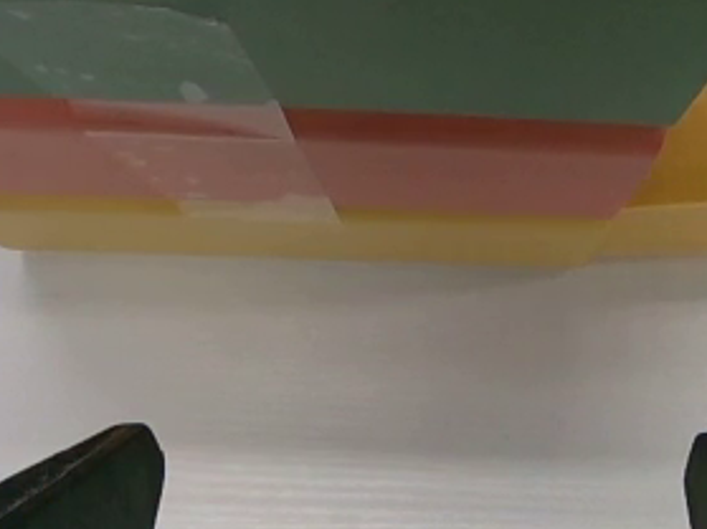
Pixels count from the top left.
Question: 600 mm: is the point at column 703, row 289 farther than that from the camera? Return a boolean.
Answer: False

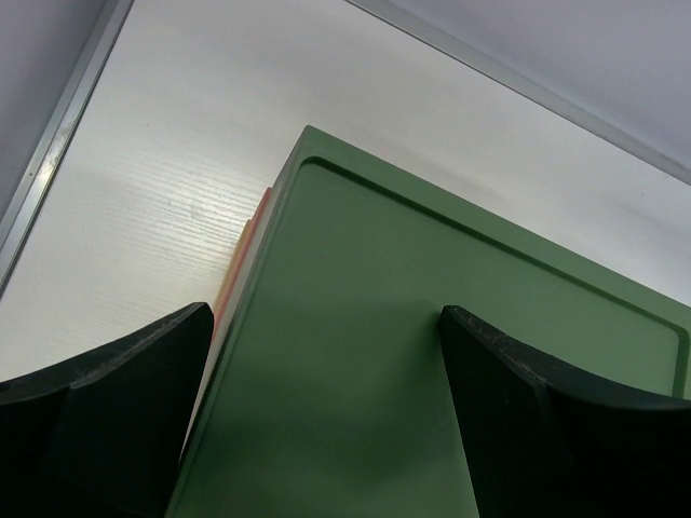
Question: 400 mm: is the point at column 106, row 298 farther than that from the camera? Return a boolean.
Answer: False

